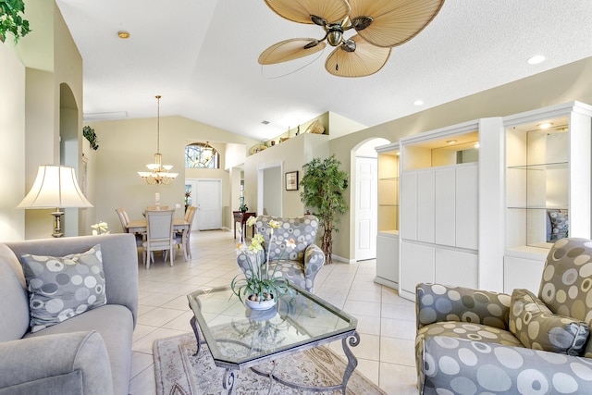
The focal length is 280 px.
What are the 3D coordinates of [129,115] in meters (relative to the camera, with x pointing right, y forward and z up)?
(-3.79, 6.50, 1.88)

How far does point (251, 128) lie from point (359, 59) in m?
5.66

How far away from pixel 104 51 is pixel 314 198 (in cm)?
366

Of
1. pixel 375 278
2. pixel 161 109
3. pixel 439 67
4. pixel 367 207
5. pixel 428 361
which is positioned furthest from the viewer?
pixel 161 109

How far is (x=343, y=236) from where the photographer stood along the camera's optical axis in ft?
17.1

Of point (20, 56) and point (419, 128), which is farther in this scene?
point (419, 128)

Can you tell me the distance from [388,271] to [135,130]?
6.55 m

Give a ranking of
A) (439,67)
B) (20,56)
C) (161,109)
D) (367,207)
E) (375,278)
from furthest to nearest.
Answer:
(161,109), (367,207), (375,278), (439,67), (20,56)

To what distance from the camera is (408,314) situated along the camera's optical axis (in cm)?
288

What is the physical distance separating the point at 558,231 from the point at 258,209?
622cm

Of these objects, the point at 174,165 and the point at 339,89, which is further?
the point at 174,165

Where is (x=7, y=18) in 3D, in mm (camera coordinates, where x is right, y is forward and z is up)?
(-1586, 1566, 988)

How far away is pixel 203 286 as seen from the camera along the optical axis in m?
3.84

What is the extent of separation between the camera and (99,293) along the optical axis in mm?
1786

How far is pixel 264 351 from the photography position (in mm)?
1360

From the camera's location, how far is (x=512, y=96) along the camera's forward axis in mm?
2836

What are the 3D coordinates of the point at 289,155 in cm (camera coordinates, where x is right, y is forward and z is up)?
(-15, 599, 88)

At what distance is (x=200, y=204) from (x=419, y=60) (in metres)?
8.79

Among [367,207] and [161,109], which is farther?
[161,109]

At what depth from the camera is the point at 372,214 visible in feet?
17.4

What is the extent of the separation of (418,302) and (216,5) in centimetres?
354

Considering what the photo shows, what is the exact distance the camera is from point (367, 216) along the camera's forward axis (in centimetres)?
525

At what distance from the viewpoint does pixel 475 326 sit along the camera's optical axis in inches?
60.4
